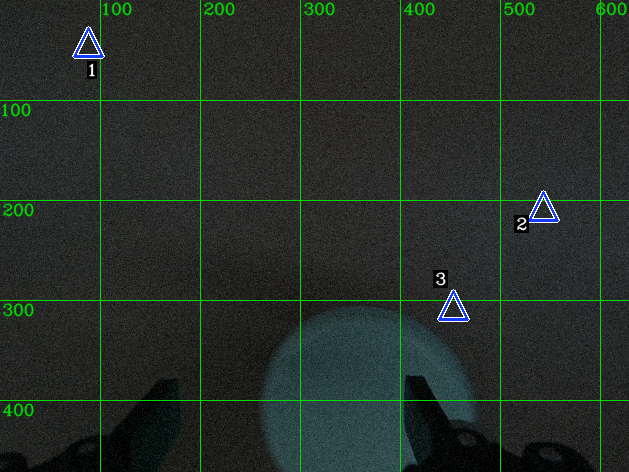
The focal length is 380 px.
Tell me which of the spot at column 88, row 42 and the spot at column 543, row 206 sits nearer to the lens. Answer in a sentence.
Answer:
The spot at column 543, row 206 is closer to the camera.
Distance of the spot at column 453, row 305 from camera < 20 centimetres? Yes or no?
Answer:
No.
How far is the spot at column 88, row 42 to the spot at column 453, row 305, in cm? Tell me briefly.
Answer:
Roughly 44.5 centimetres.
